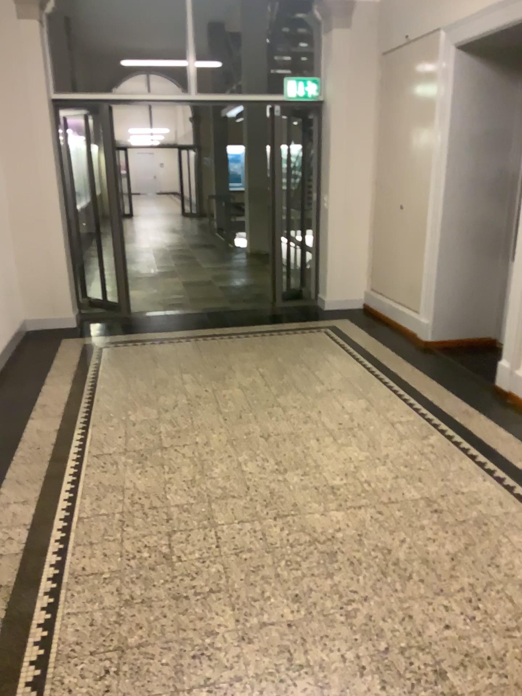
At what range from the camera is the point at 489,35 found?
393 cm

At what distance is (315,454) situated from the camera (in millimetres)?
3156

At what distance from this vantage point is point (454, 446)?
3203mm

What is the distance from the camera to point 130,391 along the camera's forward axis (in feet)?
13.2

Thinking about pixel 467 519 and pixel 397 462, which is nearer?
pixel 467 519

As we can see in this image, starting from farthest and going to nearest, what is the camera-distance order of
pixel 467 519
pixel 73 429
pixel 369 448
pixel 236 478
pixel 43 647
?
pixel 73 429 → pixel 369 448 → pixel 236 478 → pixel 467 519 → pixel 43 647

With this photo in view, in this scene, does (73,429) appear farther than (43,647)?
Yes

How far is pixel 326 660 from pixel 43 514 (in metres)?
1.46

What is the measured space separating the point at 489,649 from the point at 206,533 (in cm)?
117

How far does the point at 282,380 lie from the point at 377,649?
2.46 meters

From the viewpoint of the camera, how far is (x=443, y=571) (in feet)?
7.32

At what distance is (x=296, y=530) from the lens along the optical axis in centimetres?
249

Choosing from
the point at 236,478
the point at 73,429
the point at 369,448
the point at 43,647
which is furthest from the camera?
the point at 73,429

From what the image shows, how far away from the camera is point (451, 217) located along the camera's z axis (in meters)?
4.64

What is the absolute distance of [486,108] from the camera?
4461 mm

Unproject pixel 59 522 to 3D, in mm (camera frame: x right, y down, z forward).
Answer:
(-900, 817, 2568)

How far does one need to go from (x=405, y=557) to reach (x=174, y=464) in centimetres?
130

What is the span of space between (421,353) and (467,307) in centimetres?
63

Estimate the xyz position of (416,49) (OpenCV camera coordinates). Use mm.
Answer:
(1316, -2458, 4816)

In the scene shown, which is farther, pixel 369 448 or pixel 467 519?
pixel 369 448

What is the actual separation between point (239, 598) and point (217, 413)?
5.46 ft

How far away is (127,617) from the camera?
2.02m

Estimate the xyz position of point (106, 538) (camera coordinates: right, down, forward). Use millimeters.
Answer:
(-659, 848, 2445)
